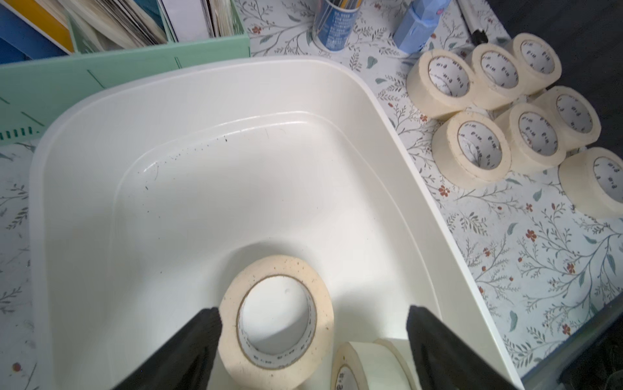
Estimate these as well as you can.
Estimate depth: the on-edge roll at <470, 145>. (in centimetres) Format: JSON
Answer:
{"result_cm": 38.6}
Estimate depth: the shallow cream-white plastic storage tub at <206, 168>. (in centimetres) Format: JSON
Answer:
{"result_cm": 28.4}
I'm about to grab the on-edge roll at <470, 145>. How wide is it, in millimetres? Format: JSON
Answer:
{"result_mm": 121}
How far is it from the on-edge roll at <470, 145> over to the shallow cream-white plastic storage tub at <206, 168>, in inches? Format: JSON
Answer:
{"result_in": 17.0}
